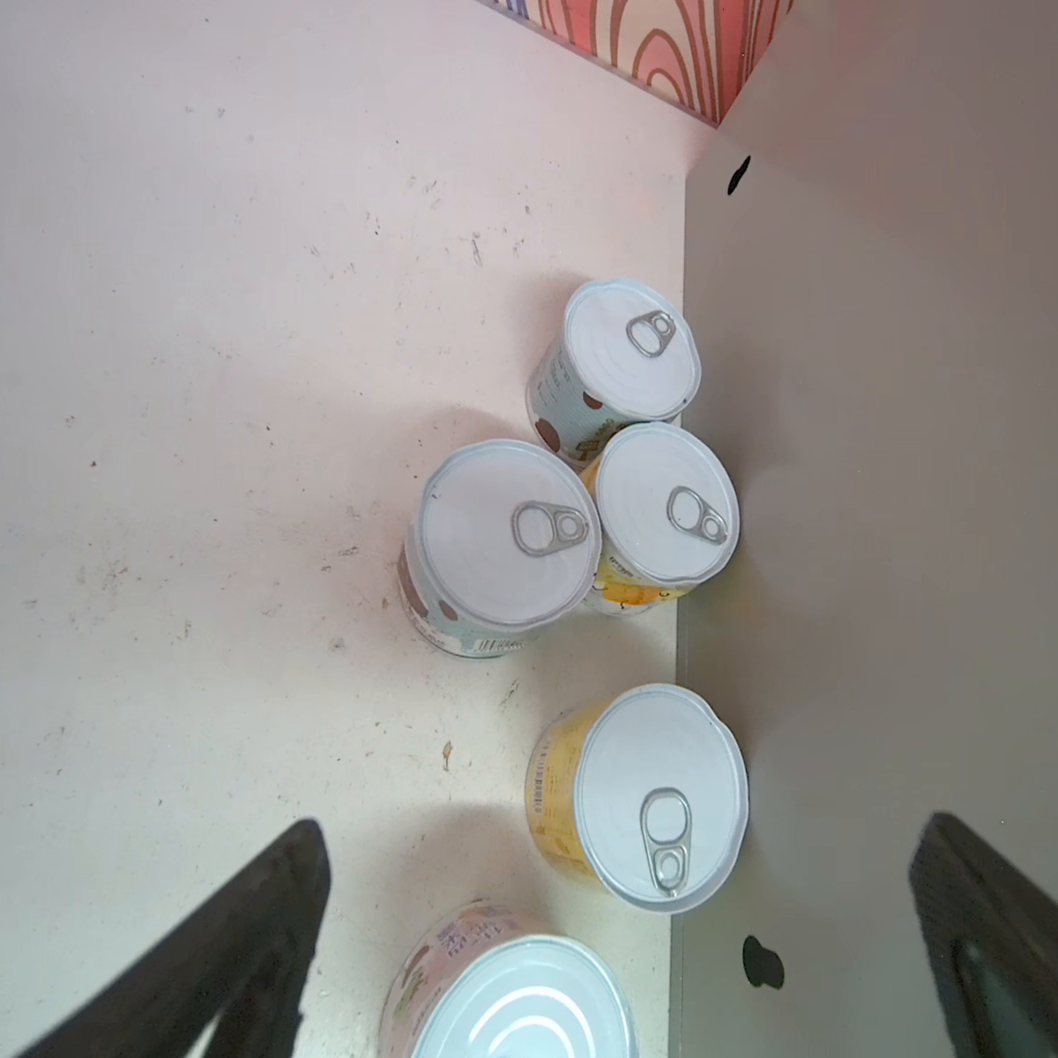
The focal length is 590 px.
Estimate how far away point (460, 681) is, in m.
0.266
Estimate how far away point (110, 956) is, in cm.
19.2
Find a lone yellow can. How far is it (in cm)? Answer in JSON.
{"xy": [661, 798], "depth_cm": 22.5}
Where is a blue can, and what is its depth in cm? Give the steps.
Location: (626, 353)
Edge pixels: (526, 397), (688, 327)
Apparent size = sqrt((688 - 526)**2 + (397 - 327)**2) = 176 px
Real size ~ 9.2 cm
Depth = focal length * real size / apparent size = 590 * 9.2 / 176 = 30.8 cm
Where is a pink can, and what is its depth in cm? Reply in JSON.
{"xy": [514, 999], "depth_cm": 18.5}
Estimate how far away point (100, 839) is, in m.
0.200
